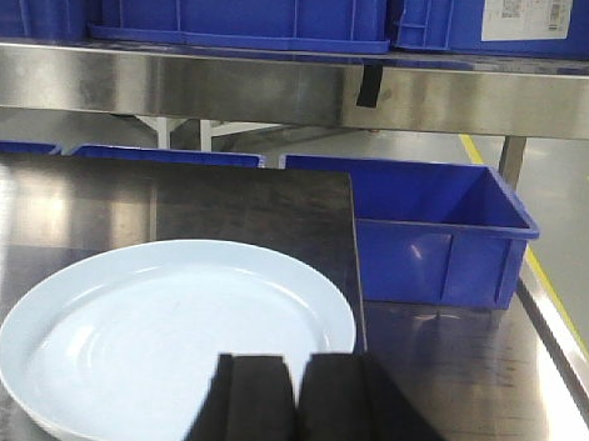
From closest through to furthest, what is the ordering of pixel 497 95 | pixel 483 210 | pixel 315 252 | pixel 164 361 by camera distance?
pixel 164 361 < pixel 315 252 < pixel 497 95 < pixel 483 210

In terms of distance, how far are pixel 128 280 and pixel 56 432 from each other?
0.144m

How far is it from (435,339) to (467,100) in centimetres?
58.3

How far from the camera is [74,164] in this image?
0.598m

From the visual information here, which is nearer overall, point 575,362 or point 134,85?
point 134,85

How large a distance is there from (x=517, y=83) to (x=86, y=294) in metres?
0.407

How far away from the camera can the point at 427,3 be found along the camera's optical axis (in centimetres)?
74.8

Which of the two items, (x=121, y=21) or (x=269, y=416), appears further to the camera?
(x=121, y=21)

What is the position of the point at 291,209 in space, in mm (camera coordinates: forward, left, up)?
(533, 2, 10)

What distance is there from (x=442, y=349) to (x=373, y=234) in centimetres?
22.5

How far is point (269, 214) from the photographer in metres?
0.521

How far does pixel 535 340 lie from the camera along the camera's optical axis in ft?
3.463

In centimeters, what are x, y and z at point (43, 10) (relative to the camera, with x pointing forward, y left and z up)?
(64.6, 25.8, 21.6)

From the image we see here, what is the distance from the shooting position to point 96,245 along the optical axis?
1.498 feet

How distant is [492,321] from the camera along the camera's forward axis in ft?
3.620

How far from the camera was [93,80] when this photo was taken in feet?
1.950

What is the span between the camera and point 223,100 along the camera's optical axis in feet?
1.956

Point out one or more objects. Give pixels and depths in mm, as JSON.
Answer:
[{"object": "shelf", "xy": [204, 83], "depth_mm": 590}]
